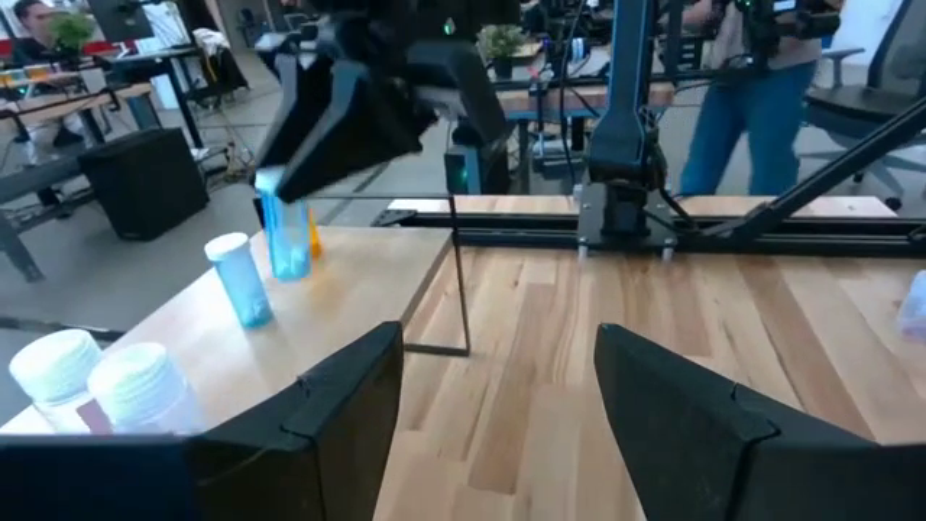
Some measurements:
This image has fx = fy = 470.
Operator: In this image, is the white cap at [52, 363] less than 48 cm from the tips of the fingers?
(A) Yes (B) No
Robot: (A)
Operator: Is the gripper more to the left than the bluish bottle at [284, 216] is?
(A) Yes (B) No
Robot: (B)
Operator: Along the direction of approach, how far does the bluish bottle at [284, 216] lie ahead of the tips?
(A) 33.6 cm (B) 16.5 cm
Robot: (B)
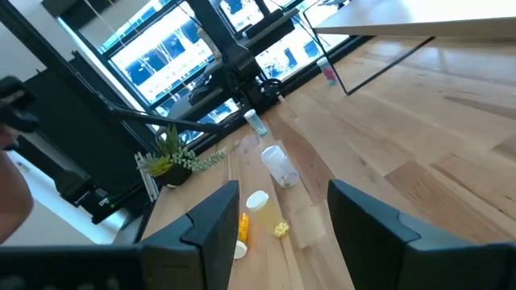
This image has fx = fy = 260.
Operator: In this image, is the round white cap at [256, 200] less than 11 cm from the tips of the fingers?
(A) Yes (B) No
Robot: (B)
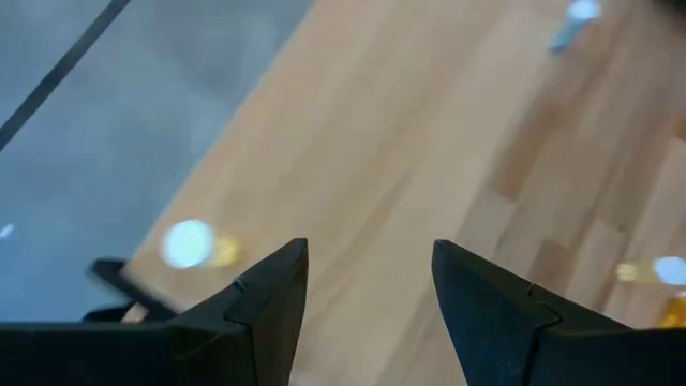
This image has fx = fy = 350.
Operator: In this image, is the white cap at [189, 237] less than 8 cm from the tips of the fingers?
(A) Yes (B) No
Robot: (B)
